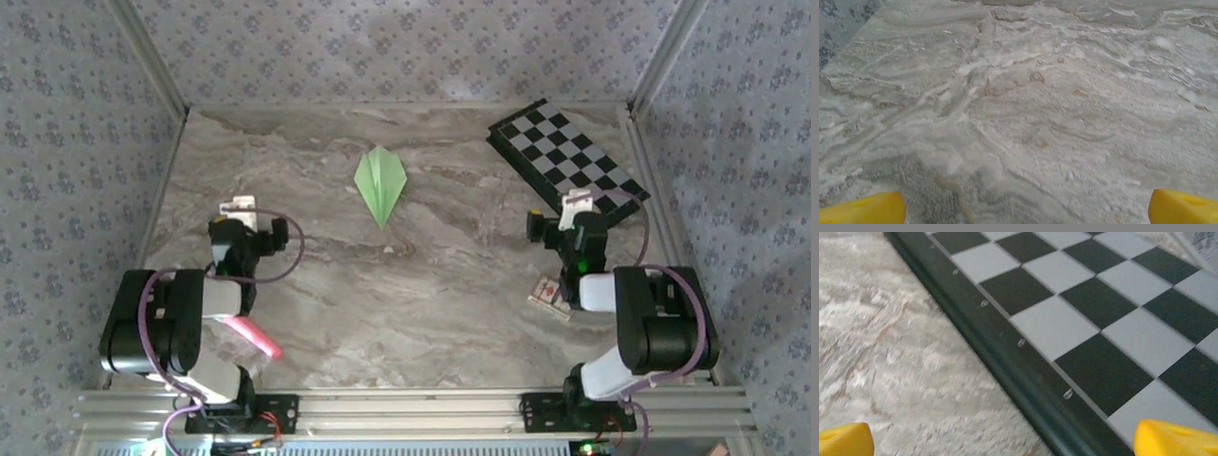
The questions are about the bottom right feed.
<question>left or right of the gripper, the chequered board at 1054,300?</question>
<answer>Right</answer>
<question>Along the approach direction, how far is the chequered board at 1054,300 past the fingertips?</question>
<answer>10.3 cm</answer>
